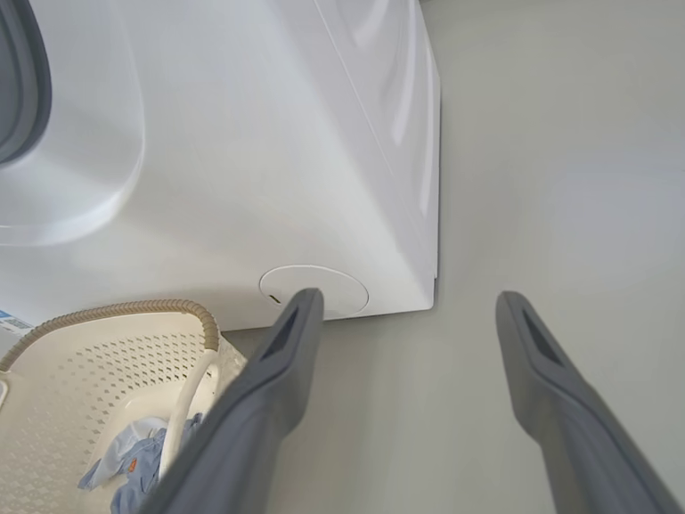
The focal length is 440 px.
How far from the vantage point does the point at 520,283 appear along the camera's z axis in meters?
0.415

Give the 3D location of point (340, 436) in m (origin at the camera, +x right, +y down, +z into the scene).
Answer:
(0.000, 0.165, 0.418)

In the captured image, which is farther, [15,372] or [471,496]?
[15,372]

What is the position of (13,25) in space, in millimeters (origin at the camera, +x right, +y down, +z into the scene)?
(-183, -129, 249)

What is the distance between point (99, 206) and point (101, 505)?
0.325m

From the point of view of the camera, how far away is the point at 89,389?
1.760 ft

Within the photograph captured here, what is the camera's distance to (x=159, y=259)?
0.407m

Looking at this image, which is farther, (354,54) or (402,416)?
(402,416)

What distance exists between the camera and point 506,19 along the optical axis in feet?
2.142

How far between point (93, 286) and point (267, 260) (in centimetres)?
20.2

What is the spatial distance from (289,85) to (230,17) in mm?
43

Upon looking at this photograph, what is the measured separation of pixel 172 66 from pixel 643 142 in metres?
0.464

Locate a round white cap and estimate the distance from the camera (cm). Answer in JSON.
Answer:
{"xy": [331, 280], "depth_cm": 40.2}

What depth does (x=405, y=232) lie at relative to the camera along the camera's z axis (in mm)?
358

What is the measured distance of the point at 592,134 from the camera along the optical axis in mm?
468

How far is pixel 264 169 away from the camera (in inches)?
11.44

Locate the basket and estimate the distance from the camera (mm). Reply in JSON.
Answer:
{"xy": [48, 392], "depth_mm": 508}

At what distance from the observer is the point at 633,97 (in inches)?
18.42
